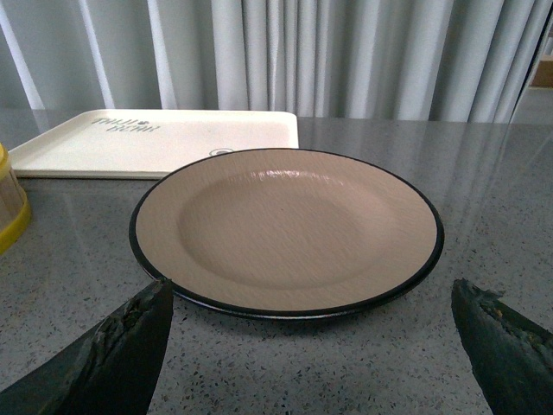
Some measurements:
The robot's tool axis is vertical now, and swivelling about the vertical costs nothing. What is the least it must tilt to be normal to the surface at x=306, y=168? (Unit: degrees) Approximately 37°.
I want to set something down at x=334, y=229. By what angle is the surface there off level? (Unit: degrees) Approximately 9°.
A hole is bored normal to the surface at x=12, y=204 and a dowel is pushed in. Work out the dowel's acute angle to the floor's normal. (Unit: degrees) Approximately 88°.
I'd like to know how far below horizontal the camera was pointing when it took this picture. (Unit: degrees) Approximately 30°.
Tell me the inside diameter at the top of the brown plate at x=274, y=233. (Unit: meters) Approximately 0.202 m.
